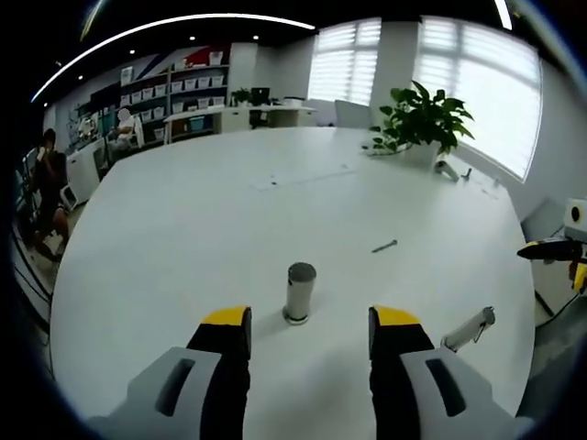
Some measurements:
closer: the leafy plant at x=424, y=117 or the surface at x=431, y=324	surface at x=431, y=324
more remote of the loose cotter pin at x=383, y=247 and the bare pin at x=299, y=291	loose cotter pin
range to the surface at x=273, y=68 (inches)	161
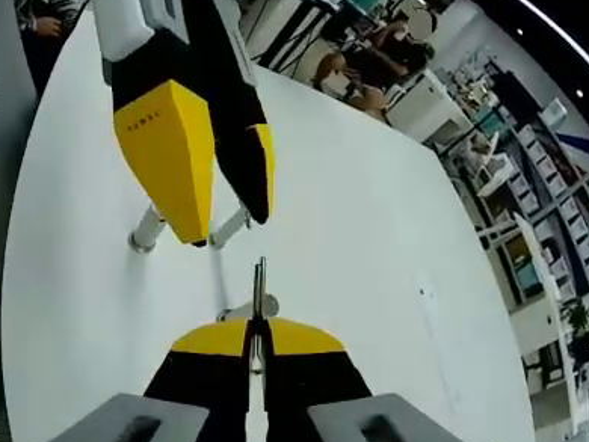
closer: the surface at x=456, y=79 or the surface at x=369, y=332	surface at x=369, y=332
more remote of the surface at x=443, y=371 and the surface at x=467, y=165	surface at x=467, y=165
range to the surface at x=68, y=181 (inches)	9
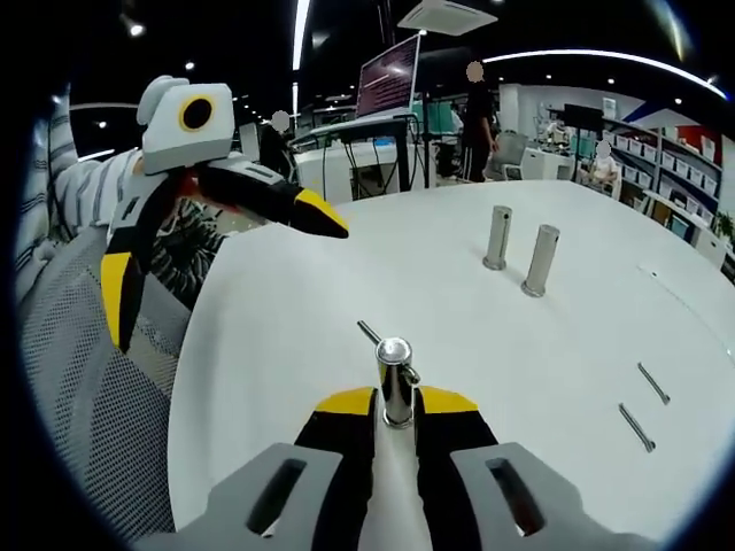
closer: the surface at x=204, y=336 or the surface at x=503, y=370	surface at x=503, y=370
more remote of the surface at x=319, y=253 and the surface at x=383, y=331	surface at x=319, y=253
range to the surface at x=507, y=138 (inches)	75
